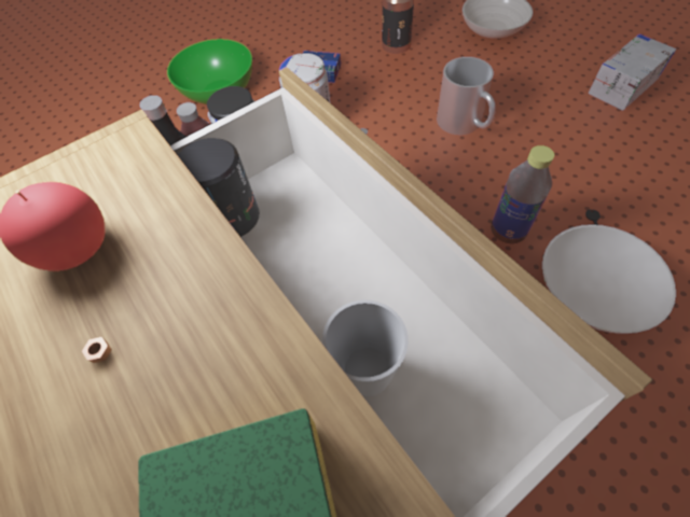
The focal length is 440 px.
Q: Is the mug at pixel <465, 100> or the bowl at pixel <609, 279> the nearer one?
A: The bowl
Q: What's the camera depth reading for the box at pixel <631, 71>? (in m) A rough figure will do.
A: 0.83 m
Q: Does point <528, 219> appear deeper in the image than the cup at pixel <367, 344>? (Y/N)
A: Y
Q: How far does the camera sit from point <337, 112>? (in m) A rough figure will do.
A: 0.49 m
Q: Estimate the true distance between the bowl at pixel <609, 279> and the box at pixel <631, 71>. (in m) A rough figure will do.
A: 0.43 m
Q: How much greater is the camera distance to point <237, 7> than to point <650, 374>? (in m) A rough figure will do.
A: 0.56 m
